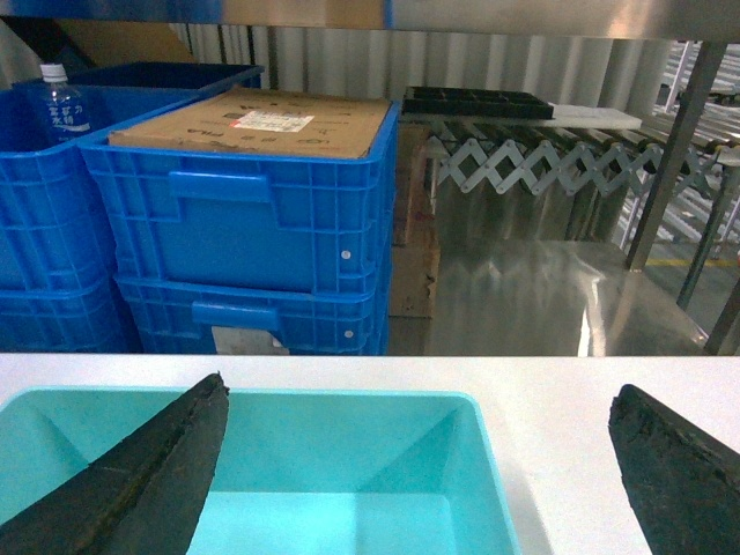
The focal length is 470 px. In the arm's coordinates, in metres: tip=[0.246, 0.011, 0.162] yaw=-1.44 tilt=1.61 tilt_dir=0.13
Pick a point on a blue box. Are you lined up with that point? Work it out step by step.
Blue box: pixel (342, 473)
Spot straight below the gripper: below the image
Error right in the image ≈ -0.031 m
Error up in the image ≈ 0.169 m
Image right, in the arm's axes = (cos(yaw), sin(yaw)) = (cos(-1.44), sin(-1.44)) = (0.130, -0.991)
Image up, in the arm's axes = (-sin(yaw), cos(yaw)) = (0.991, 0.130)
Move = error right · image right + error up · image up = -0.031 · (0.130, -0.991) + 0.169 · (0.991, 0.130) = (0.163, 0.053) m
Goal = tip + move = (0.246, 0.011) + (0.163, 0.053) = (0.409, 0.064) m
Distance to move = √(0.163² + 0.053²) = 0.171 m
Lined up (within 0.02 m)? 0.171 ≥ 0.02, so no
